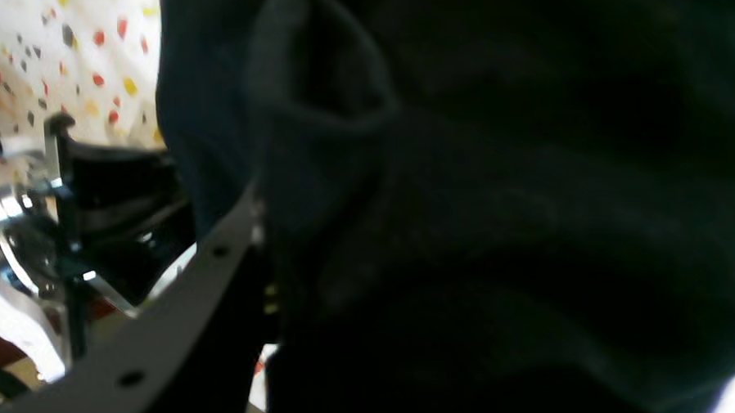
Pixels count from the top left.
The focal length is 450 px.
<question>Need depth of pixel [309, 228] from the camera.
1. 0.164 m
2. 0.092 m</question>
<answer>2</answer>
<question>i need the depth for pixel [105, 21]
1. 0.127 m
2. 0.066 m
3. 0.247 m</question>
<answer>3</answer>
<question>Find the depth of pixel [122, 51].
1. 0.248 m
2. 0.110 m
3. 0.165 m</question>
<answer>1</answer>
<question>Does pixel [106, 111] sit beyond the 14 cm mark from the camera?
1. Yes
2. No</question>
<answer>1</answer>
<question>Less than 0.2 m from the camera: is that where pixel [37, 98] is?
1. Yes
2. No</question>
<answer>2</answer>
